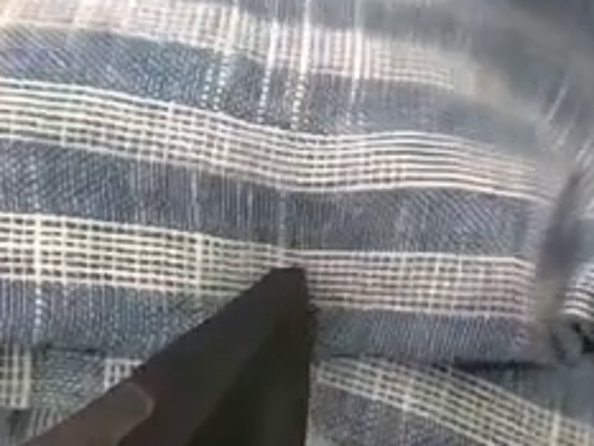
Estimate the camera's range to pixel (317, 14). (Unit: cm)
13.9
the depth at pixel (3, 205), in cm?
11.8
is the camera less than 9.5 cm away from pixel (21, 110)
no
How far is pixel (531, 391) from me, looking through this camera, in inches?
4.7
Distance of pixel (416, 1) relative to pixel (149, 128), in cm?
5.4
